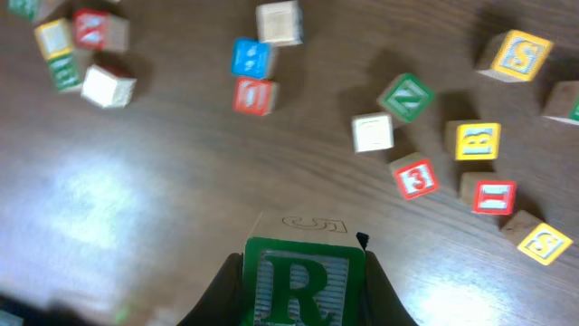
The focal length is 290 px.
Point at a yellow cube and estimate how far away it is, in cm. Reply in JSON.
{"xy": [545, 243], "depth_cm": 25.1}
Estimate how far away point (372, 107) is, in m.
0.278
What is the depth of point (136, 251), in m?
0.365
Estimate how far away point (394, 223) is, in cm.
30.1
